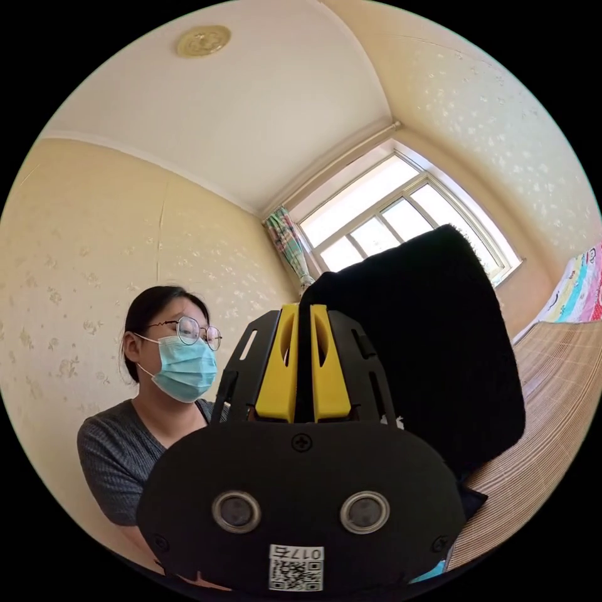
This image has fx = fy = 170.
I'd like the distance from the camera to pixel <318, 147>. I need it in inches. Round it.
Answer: 52 in
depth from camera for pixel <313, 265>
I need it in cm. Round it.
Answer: 157 cm
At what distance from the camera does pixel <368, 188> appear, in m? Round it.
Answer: 1.45 m
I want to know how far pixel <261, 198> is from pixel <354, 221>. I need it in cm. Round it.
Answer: 101 cm
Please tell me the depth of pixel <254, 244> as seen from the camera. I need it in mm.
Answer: 1456 mm
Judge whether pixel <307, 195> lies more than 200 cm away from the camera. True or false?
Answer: false
